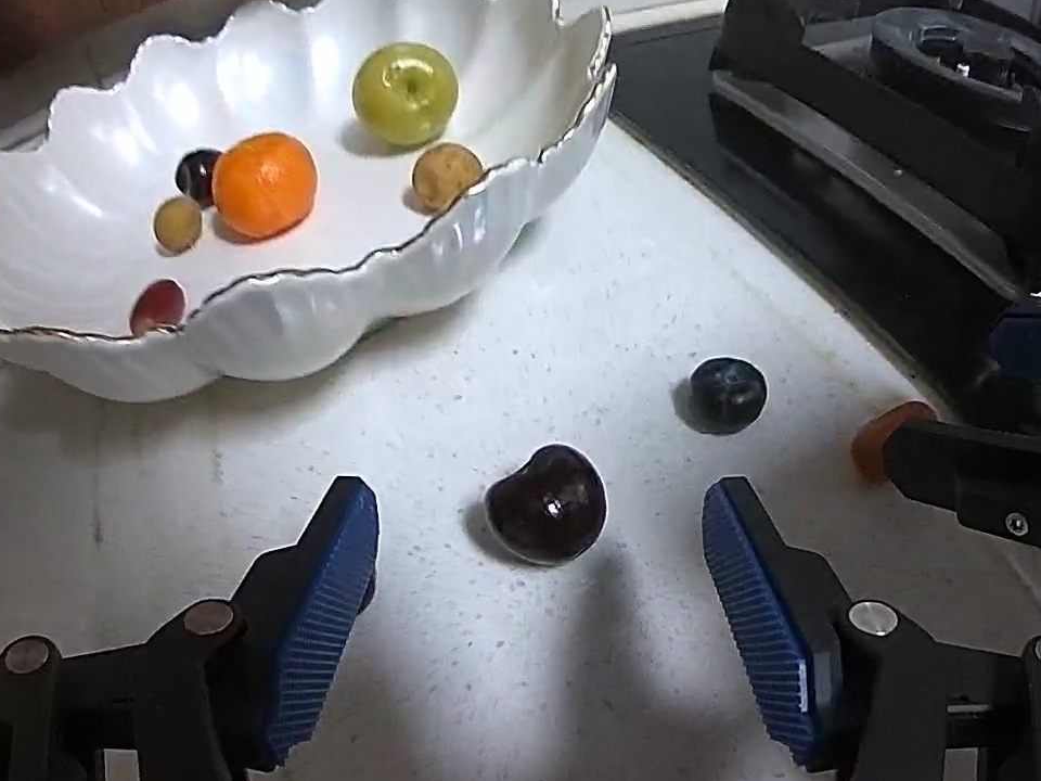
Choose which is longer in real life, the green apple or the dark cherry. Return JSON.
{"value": "green apple"}
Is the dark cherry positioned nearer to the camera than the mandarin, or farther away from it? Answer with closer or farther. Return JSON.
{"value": "closer"}
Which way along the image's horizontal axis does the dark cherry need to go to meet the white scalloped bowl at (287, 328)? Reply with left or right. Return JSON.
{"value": "left"}
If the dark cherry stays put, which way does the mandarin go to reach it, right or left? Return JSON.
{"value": "right"}
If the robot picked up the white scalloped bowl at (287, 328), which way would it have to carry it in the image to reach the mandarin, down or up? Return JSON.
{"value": "up"}
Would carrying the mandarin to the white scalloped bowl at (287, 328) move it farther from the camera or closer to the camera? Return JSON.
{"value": "closer"}
